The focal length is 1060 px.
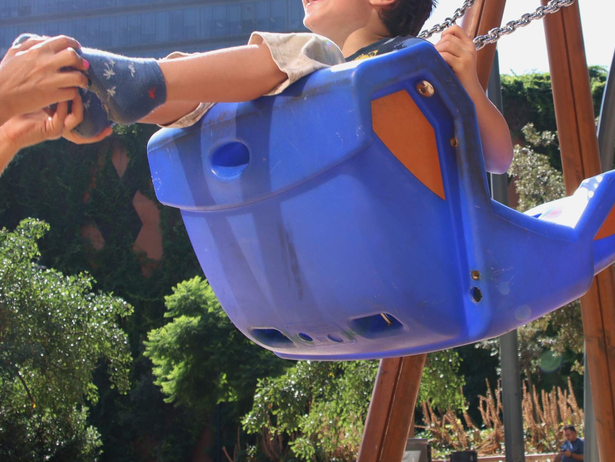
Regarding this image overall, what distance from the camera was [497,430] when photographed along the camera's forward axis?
22.7 metres

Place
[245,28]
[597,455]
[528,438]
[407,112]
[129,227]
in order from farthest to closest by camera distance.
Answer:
[245,28] > [129,227] > [528,438] > [597,455] > [407,112]

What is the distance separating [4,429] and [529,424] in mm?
11648

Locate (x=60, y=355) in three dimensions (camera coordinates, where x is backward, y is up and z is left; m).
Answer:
(-22.24, -2.43, 4.85)

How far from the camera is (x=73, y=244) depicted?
47.3 m

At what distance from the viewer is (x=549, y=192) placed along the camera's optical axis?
2061 centimetres

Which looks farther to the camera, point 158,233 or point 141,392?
point 158,233

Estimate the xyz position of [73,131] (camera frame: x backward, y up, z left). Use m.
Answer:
(-1.66, 0.15, 0.35)

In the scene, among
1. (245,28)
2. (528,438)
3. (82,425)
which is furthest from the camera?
(245,28)

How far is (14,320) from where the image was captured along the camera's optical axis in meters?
21.9

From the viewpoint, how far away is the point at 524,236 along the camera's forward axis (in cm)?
203

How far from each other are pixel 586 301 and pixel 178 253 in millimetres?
42650

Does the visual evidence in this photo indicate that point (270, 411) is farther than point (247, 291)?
Yes

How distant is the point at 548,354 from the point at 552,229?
25.0m

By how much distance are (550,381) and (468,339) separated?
34.5 metres

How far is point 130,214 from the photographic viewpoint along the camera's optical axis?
47788 mm

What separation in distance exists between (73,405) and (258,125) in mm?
22307

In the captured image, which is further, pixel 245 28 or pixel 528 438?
pixel 245 28

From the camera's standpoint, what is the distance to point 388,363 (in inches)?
124

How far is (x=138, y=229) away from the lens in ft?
156

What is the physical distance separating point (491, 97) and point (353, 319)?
21.1ft

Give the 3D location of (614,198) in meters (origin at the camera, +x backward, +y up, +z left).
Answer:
(-2.23, 0.07, -0.66)

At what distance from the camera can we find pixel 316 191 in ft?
6.08
